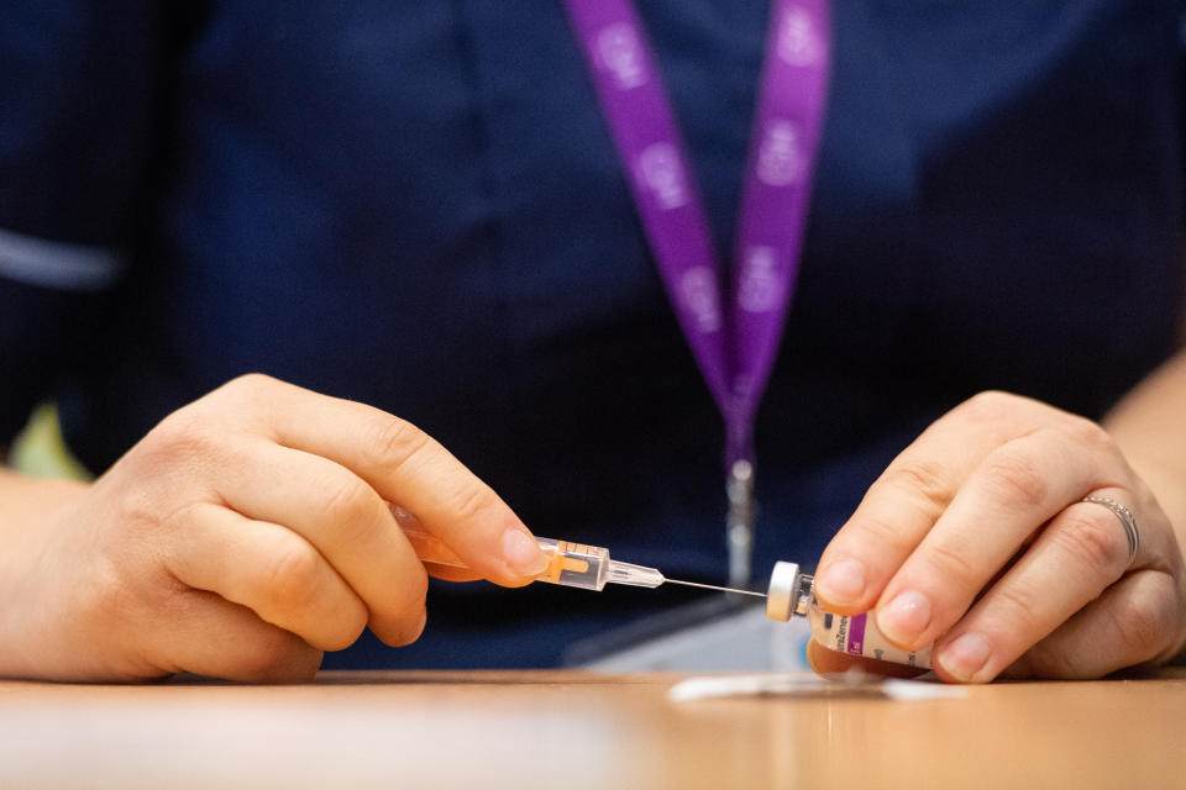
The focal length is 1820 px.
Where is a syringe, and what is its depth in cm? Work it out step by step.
Pixel: (559, 563)
Opposite edges: (403, 530), (762, 596)
Size in the image = √((762 − 403)² + (596 − 530)²) = 365 px
Actual size ≈ 9.9 cm
Distance = focal length × actual size / size in the image = 1820 × 9.9 / 365 = 49.4 cm
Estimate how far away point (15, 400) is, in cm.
59.1
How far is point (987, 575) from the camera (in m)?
0.458
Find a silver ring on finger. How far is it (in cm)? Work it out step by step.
Pixel: (1123, 521)
Opposite edges: (1090, 494), (1138, 547)
Size in the image = √((1138 − 1090)² + (547 − 494)²) = 72 px
Actual size ≈ 1.9 cm
Distance = focal length × actual size / size in the image = 1820 × 1.9 / 72 = 48.0 cm
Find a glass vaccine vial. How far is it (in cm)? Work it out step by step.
Pixel: (830, 625)
Opposite edges: (770, 584), (929, 668)
Size in the image = √((929 − 770)² + (668 − 584)²) = 180 px
Actual size ≈ 4.7 cm
Distance = focal length × actual size / size in the image = 1820 × 4.7 / 180 = 47.5 cm
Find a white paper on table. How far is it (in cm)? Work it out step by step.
Pixel: (811, 686)
Opposite edges: (672, 686), (966, 691)
Size in the image = √((966 − 672)² + (691 − 686)²) = 294 px
Actual size ≈ 7.2 cm
Distance = focal length × actual size / size in the image = 1820 × 7.2 / 294 = 44.6 cm
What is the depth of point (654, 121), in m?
0.584
